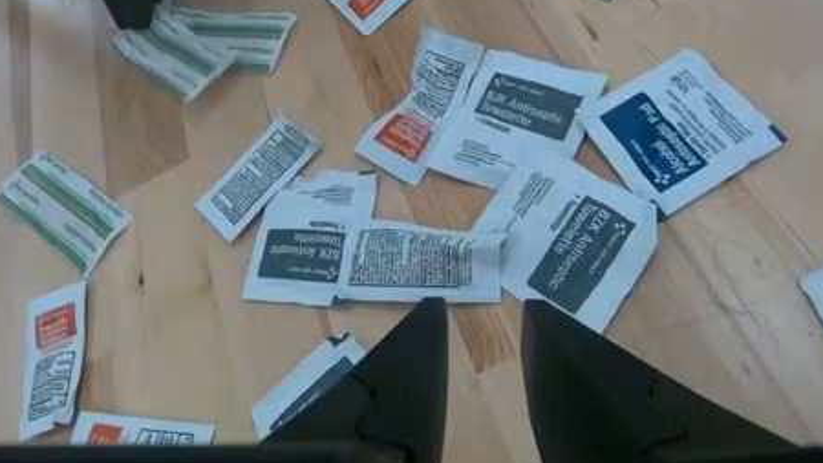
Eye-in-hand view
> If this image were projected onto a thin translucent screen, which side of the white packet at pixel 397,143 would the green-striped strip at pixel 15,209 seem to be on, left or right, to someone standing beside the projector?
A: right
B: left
B
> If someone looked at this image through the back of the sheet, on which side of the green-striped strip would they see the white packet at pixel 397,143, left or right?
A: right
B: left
B
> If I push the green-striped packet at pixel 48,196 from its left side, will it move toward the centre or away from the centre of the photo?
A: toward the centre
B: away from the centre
A
